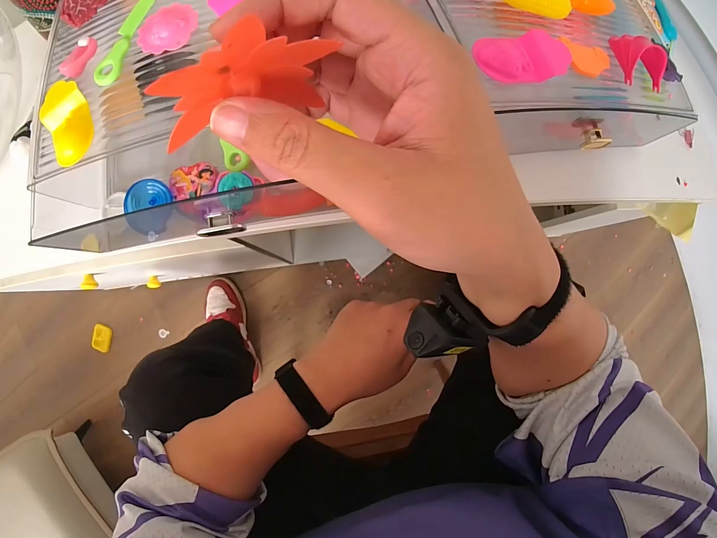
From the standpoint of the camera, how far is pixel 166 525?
0.247 metres

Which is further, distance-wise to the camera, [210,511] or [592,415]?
[210,511]

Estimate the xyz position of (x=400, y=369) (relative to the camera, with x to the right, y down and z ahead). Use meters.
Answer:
(0.046, 0.105, 0.376)

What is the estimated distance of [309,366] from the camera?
1.126 feet

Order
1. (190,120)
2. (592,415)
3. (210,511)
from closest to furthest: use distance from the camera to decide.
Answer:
1. (190,120)
2. (592,415)
3. (210,511)

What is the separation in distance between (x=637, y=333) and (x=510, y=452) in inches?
51.60

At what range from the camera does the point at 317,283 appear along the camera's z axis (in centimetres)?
101.1

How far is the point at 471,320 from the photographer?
219 mm

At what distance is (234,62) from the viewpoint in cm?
10.9

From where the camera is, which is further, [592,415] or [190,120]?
[592,415]

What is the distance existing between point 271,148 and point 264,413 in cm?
27.9

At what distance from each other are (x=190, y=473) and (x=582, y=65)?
0.525 metres

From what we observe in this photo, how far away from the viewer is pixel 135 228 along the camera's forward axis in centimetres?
31.5

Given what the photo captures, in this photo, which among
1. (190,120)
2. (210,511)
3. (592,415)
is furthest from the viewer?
(210,511)

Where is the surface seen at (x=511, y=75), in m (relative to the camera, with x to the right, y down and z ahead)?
(0.118, -0.142, 0.228)

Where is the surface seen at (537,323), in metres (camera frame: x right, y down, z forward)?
(0.106, 0.030, 0.196)

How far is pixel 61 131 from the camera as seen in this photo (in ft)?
0.657

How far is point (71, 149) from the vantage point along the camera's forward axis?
20.3 centimetres

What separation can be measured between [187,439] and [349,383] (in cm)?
18.1

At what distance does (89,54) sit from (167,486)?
41.2 cm

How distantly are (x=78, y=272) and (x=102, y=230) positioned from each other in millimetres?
240

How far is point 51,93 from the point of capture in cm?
19.8
